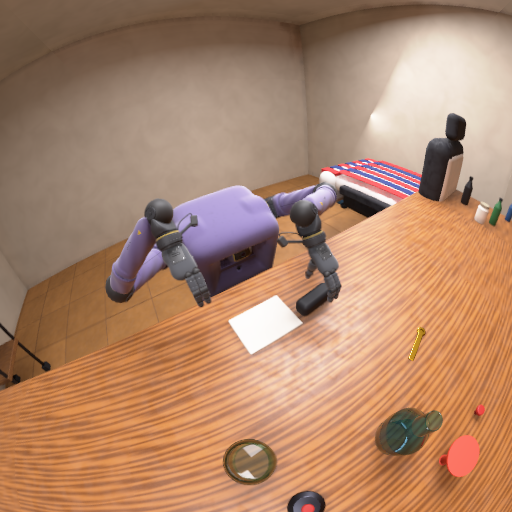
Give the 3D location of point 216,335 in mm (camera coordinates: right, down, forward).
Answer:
(-117, 236, 636)

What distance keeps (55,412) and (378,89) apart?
3974mm

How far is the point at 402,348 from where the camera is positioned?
51.5cm

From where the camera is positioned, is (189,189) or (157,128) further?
(189,189)

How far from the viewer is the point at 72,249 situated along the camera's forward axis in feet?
8.435

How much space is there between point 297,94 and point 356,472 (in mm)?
4396

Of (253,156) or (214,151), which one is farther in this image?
(253,156)

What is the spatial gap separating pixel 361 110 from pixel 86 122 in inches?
146.76

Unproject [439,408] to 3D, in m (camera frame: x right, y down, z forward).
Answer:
(0.473, 0.393, 0.347)

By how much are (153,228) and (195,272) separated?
0.138 m

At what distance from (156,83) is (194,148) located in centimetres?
111.8

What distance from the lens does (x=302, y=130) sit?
363.9 cm

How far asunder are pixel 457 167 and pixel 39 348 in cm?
425.3

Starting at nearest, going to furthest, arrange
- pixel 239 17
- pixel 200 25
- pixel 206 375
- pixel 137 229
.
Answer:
pixel 137 229, pixel 206 375, pixel 200 25, pixel 239 17

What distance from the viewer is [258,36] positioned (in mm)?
2287

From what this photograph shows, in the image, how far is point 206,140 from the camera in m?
2.925

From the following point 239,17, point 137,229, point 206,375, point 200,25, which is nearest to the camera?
point 137,229

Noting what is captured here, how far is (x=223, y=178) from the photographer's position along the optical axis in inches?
133.72

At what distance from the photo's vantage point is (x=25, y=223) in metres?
1.947

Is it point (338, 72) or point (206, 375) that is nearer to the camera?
point (206, 375)

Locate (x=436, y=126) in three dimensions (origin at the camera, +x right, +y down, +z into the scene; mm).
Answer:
(2131, -1529, 1744)

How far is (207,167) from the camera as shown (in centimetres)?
316.2

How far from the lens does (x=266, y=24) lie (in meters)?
2.192
